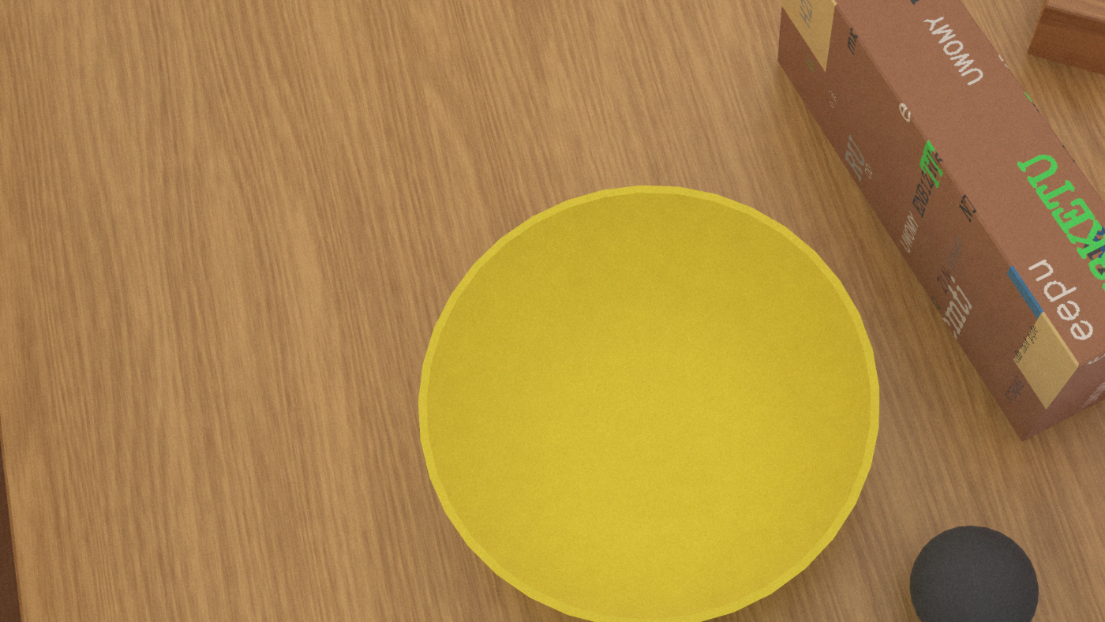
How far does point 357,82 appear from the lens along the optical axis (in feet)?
2.062

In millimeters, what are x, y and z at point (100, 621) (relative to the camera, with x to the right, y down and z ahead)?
(-171, 118, 560)

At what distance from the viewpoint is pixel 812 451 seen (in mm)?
534

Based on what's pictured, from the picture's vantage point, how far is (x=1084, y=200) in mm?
480

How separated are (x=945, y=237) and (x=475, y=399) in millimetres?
179

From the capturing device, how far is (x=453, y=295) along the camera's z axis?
53.9 centimetres

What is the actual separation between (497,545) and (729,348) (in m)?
0.120

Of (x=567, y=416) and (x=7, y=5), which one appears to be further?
(x=7, y=5)

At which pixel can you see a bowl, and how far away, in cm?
(649, 406), 56.2 cm

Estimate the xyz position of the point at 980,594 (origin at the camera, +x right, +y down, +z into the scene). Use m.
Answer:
(0.141, 0.094, 0.489)

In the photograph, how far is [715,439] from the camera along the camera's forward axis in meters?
0.555

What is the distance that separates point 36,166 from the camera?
63.1cm

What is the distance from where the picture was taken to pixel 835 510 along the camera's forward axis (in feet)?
1.648

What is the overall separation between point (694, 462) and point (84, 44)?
1.069ft

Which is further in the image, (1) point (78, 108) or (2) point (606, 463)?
(1) point (78, 108)

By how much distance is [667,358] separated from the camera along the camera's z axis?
568 millimetres

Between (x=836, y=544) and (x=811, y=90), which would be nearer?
(x=836, y=544)

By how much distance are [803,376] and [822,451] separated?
31mm
